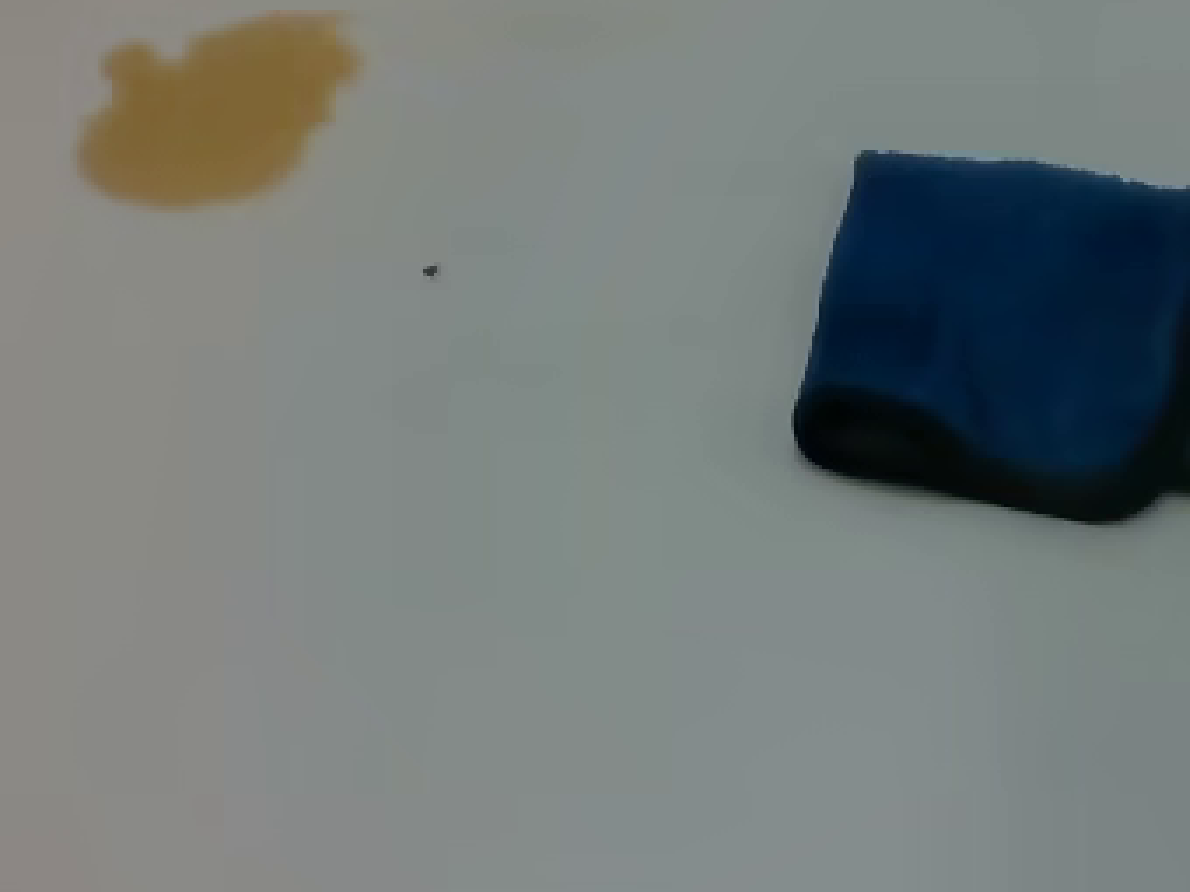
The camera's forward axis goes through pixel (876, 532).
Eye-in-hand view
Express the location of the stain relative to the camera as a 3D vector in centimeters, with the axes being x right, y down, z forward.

(-19.2, -12.4, 61.7)

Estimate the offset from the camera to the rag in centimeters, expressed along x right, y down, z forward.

(4.2, -4.9, 55.7)

